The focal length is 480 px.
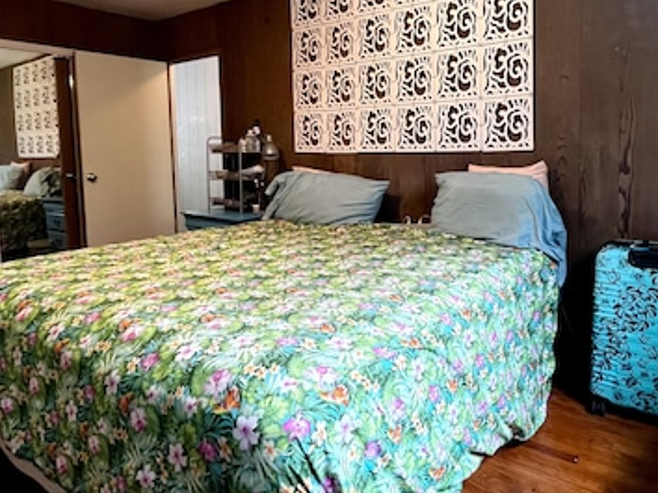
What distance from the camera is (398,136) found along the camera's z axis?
3.09m

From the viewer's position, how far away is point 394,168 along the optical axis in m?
3.17

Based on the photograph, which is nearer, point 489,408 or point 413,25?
point 489,408

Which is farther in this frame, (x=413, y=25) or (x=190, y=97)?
(x=190, y=97)

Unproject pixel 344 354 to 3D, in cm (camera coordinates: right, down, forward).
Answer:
(5, 24, 118)

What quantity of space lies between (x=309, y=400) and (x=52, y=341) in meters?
0.87

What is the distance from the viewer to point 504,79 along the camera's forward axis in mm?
2537

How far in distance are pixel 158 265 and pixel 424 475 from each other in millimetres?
1305

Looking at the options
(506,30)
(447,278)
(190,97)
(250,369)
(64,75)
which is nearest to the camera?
(250,369)

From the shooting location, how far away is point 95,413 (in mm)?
1383

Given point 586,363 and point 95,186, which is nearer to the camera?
point 586,363

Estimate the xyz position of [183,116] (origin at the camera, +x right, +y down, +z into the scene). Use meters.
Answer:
(-1.50, -1.40, 5.14)

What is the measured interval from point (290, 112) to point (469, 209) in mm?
1916

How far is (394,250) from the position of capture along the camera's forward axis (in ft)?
7.18

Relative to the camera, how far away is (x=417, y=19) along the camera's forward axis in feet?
9.26

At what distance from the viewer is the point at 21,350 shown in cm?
164

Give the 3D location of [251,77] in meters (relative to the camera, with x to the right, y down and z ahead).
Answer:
(-0.62, -1.42, 3.93)

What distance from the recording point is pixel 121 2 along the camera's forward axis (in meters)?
4.06

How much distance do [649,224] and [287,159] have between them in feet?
8.50

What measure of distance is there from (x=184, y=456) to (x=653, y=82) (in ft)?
7.81

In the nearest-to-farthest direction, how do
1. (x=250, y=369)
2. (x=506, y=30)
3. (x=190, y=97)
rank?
(x=250, y=369), (x=506, y=30), (x=190, y=97)

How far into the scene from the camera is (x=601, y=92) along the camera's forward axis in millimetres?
2215

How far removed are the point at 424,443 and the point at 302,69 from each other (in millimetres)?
2923
